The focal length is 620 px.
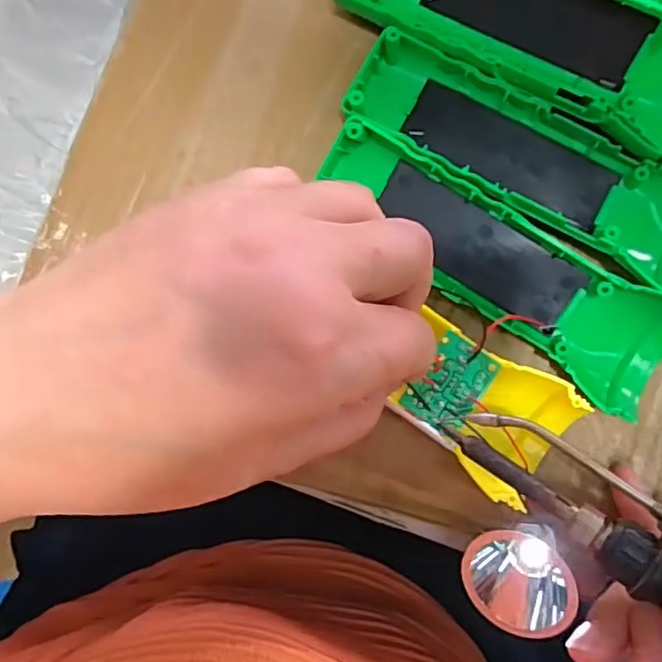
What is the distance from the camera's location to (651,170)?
0.798ft

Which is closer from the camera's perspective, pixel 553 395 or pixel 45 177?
pixel 553 395

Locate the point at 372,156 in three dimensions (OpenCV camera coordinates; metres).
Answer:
(0.018, -0.074, 0.259)

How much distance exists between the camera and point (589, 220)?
0.838 feet

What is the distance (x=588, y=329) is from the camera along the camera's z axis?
0.833 ft

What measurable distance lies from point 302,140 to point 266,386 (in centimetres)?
15.8

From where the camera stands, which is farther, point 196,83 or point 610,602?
point 196,83

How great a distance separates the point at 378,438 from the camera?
10.41 inches

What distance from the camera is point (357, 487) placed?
0.264 meters

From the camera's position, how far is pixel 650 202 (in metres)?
0.255

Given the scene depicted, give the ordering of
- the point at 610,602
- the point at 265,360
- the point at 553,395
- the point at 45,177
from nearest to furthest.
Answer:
the point at 265,360
the point at 610,602
the point at 553,395
the point at 45,177

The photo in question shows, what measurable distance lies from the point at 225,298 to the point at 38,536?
1.072 feet

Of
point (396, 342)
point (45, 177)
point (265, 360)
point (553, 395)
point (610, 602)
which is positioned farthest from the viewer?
point (45, 177)

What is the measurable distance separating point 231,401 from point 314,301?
0.030 m

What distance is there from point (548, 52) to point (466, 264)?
9.7 centimetres

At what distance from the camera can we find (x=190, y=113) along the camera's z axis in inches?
10.69

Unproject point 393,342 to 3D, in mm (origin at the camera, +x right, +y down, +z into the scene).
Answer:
(17, 3, 168)

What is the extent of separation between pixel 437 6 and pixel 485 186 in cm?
8.4

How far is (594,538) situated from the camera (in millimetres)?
205

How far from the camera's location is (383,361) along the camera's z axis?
6.50 inches

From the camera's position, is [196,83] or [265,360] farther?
[196,83]

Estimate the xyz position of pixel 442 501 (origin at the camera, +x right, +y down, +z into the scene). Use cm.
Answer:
(4.9, 7.3, 26.6)

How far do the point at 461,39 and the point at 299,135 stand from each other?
79mm
